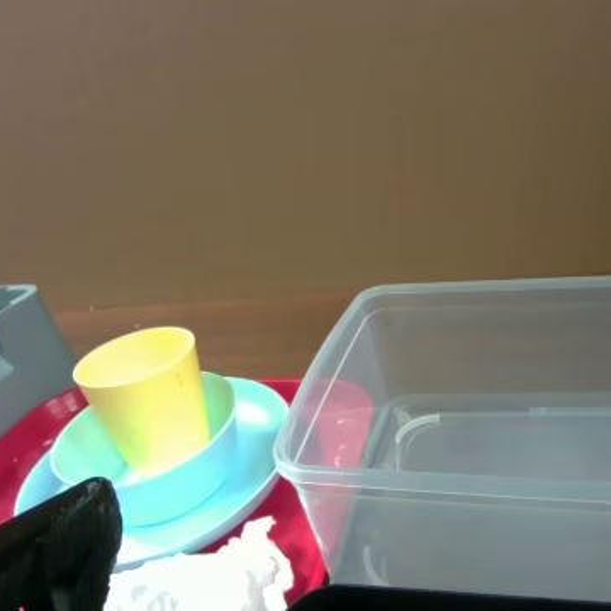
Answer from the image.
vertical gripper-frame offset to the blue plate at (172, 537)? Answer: Down: 18.6 cm.
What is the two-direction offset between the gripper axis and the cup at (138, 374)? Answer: Left: 16.3 cm / down: 12.1 cm.
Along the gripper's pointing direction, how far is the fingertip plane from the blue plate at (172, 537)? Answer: 16.2 cm.
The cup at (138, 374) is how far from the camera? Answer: 36.0 cm.
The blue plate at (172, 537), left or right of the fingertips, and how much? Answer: Left: 12.5 cm.
